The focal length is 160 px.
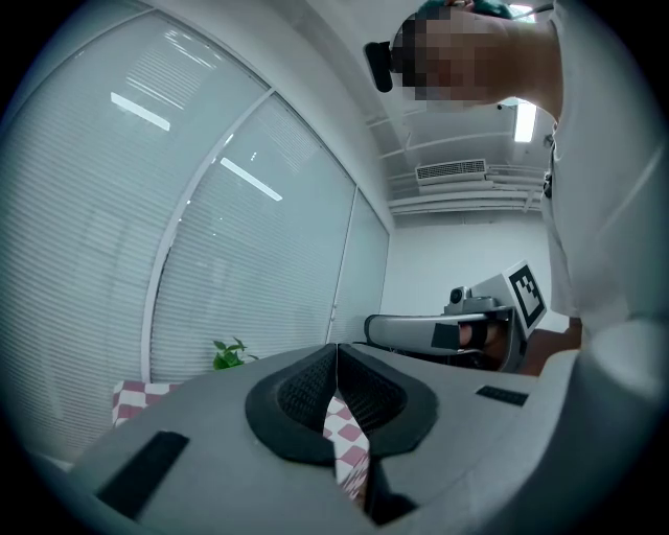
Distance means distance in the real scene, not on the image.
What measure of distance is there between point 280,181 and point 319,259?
56.6 centimetres

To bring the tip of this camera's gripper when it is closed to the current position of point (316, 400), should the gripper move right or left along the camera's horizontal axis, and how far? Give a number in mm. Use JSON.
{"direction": "left", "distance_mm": 19}

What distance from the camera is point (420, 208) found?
203.0 centimetres

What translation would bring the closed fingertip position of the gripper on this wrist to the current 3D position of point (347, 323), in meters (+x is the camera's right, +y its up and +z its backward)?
(0.106, -0.480, -1.295)

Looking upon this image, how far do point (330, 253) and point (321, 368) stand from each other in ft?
3.703

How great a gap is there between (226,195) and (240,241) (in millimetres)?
223

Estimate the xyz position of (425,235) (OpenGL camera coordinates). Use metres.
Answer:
(1.376, 0.463, -2.175)

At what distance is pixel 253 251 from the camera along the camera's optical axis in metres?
0.723

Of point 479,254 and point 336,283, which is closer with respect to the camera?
point 336,283

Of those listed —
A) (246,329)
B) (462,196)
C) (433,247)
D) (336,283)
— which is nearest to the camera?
(246,329)

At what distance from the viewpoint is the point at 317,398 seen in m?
0.076

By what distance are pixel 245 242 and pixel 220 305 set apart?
311mm

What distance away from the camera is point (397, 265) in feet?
7.225

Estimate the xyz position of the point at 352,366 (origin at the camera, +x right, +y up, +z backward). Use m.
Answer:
(0.010, -0.060, -0.084)

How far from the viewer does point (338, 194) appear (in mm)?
1255

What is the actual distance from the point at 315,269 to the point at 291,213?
1.304ft

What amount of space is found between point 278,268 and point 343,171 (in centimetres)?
106.8

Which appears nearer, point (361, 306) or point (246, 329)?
point (246, 329)

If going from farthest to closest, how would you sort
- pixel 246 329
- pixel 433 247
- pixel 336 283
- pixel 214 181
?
pixel 433 247, pixel 336 283, pixel 246 329, pixel 214 181

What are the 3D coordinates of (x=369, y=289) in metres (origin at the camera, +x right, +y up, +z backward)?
(0.393, -0.276, -1.769)

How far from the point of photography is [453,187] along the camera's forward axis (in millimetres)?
1619

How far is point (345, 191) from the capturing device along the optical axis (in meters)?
1.345

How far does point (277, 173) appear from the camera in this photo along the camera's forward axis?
794mm

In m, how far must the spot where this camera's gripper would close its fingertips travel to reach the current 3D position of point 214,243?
0.713

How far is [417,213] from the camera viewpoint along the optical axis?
2.375 m

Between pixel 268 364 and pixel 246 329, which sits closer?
pixel 268 364

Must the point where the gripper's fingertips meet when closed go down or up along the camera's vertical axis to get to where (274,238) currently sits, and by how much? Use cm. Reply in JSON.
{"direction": "up", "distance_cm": 20.1}
